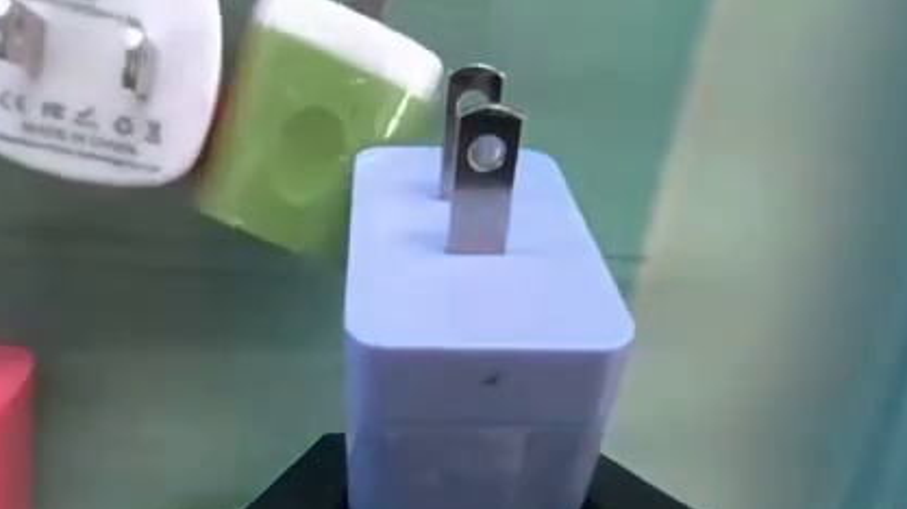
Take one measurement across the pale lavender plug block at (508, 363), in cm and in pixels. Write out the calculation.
Actual size ~ 2.7 cm
Opposite edges: (346, 363), (625, 363)
Size in the image = 625 - 346 = 279 px
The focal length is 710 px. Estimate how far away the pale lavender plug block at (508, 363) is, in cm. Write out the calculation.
Depth = focal length * actual size / size in the image = 710 * 2.7 / 279 = 6.9 cm
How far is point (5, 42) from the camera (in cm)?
8.3
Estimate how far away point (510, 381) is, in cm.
6.7
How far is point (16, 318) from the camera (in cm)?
12.1
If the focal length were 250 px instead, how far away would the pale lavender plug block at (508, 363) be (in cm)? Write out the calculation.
Depth = focal length * actual size / size in the image = 250 * 2.7 / 279 = 2.4 cm
